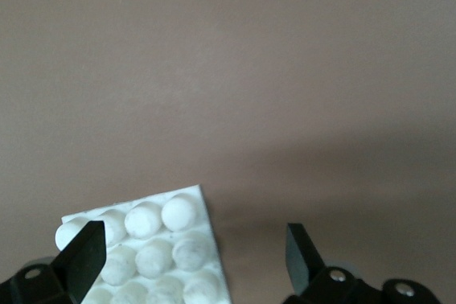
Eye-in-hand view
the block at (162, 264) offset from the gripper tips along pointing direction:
3 inches
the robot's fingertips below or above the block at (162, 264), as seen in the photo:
Above
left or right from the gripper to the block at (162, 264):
Left
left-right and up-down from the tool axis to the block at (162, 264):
Left 1 inch / down 3 inches
